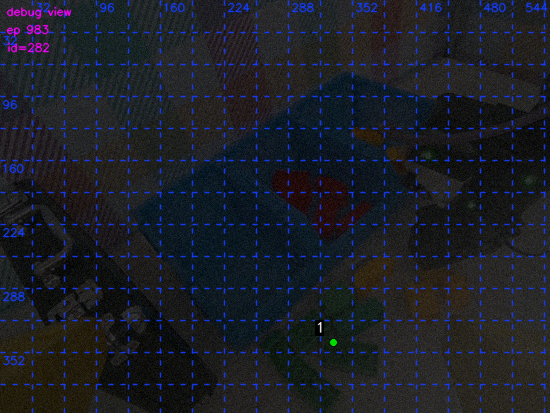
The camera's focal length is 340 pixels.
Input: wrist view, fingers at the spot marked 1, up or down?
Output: down
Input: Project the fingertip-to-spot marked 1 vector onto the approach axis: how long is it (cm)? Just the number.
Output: 22.6
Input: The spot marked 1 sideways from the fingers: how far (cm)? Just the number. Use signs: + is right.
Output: +7.7
